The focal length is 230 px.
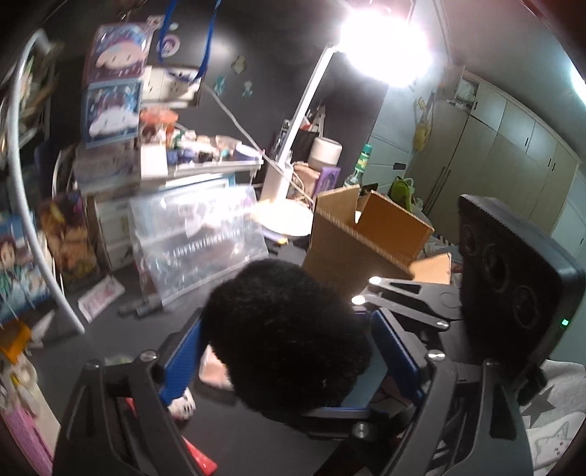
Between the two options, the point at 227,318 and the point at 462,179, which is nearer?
the point at 227,318

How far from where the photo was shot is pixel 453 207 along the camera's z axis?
2139mm

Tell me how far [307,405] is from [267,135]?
0.647 m

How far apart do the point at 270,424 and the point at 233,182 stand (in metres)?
0.387

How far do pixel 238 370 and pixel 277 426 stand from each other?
17.9 centimetres

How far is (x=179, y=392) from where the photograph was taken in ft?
0.227

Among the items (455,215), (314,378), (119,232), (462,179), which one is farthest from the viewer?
(455,215)

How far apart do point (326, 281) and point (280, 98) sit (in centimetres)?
53.1

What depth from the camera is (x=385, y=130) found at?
98.6cm

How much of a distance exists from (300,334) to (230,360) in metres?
0.037

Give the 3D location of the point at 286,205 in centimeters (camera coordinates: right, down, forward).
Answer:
(-1.5, -11.2, 59.8)

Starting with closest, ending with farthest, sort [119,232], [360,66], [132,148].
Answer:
[132,148] → [119,232] → [360,66]

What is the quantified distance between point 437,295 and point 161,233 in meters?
0.319

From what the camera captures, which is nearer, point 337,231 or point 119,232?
point 337,231

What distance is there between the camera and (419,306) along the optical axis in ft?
0.449

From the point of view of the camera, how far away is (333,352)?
0.095 m

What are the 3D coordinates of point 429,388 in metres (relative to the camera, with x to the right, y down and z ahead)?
(0.047, 0.048, 0.055)

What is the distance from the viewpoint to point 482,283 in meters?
0.081

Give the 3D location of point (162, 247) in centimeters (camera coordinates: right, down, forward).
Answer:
(-17.8, 0.0, 27.1)

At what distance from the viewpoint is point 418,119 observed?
1.669 meters

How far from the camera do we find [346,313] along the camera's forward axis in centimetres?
10.7

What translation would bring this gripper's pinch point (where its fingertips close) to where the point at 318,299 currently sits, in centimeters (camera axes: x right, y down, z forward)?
(1.3, -1.0, -2.5)

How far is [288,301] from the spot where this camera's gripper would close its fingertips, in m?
0.031

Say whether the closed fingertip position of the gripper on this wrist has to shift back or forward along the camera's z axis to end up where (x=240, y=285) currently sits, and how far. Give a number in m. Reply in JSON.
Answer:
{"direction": "back", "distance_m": 0.023}

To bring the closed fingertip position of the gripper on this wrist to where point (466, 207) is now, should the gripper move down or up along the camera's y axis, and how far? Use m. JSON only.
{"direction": "up", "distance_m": 0.056}

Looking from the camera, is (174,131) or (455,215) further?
(455,215)

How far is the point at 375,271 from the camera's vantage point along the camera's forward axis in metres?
0.228
